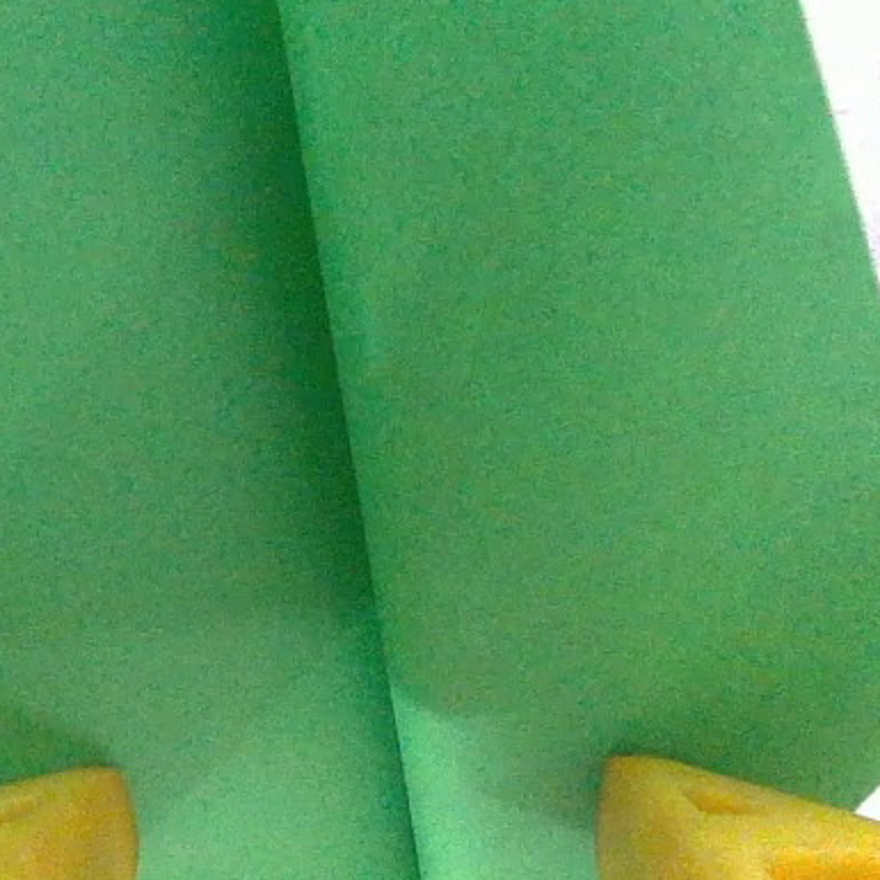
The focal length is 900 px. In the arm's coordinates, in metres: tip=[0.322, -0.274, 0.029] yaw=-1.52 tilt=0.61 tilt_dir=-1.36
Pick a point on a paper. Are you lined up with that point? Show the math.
Paper: pixel (314, 373)
Where the gripper would land if lowered straight down: (308, 764)
Offset right in the picture ≈ 0.002 m
Offset up in the picture ≈ 0.043 m
Picture right, in the arm's axes = (cos(yaw), sin(yaw)) = (cos(-1.52), sin(-1.52)) = (0.051, -0.999)
Picture up, in the arm's axes = (-sin(yaw), cos(yaw)) = (0.999, 0.051)
Move = offset right * picture right + offset up * picture up = 0.002 * (0.051, -0.999) + 0.043 * (0.999, 0.051) = (0.043, 0.000) m
New position = tip + move = (0.322, -0.274) + (0.043, 0.000) = (0.365, -0.274) m
Distance to move = sqrt(0.043^2 + 0.000^2) = 0.043 m
Lined up (within 0.02 m)? 0.043 >= 0.02, so no
